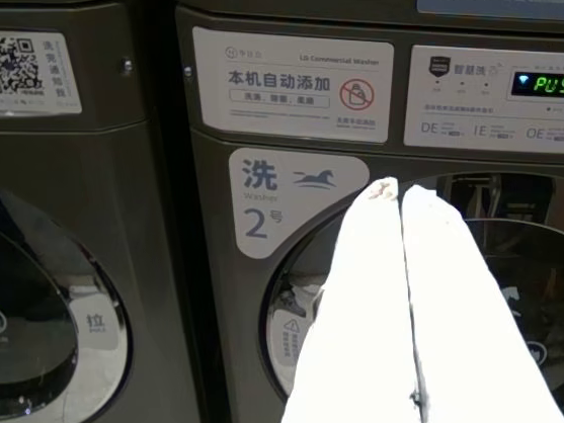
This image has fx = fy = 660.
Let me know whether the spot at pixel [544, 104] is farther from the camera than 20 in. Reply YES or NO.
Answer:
YES.
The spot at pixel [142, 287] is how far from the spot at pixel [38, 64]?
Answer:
Approx. 12.3 in.
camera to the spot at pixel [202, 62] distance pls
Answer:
Approx. 25.7 in.
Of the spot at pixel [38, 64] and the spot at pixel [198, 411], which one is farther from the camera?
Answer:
The spot at pixel [198, 411].
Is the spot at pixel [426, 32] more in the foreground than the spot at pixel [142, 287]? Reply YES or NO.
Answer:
YES.
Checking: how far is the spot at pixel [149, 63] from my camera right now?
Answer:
Approx. 27.9 in.
